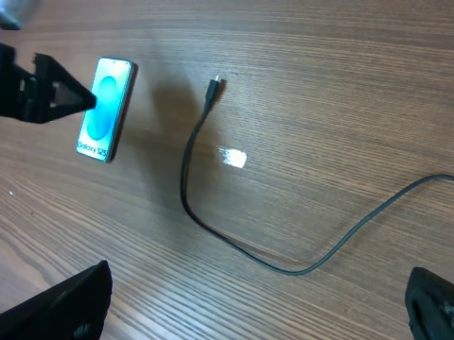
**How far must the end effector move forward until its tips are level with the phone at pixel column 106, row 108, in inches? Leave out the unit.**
13.9

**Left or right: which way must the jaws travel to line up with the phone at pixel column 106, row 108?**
left

